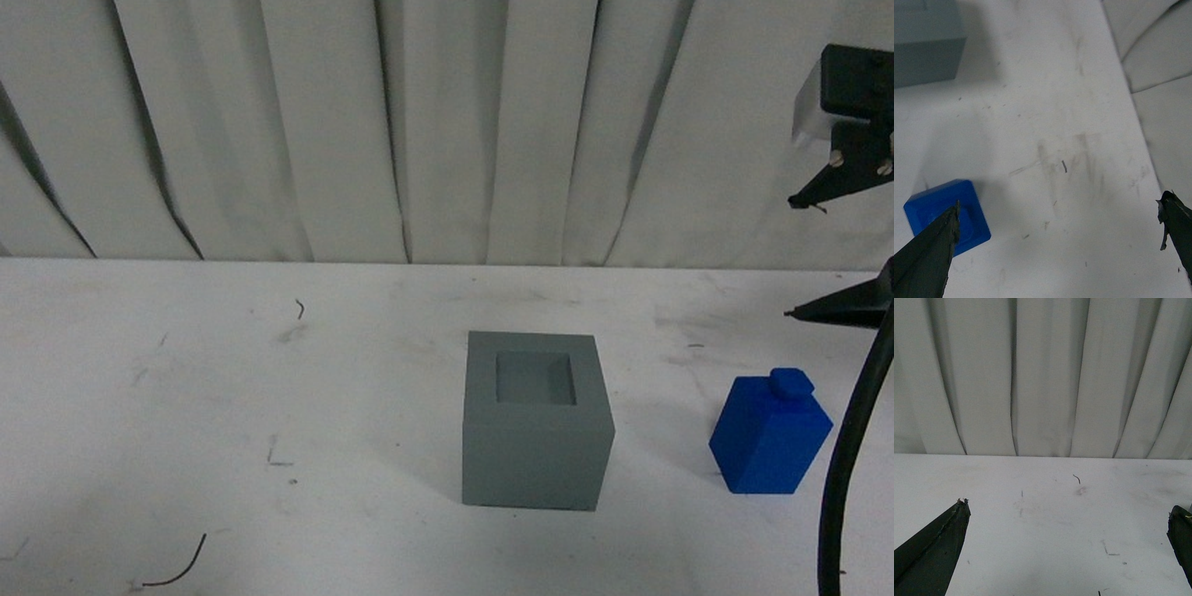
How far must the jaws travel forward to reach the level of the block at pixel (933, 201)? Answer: 4.5cm.
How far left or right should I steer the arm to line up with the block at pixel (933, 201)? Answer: Left by 7.0cm.
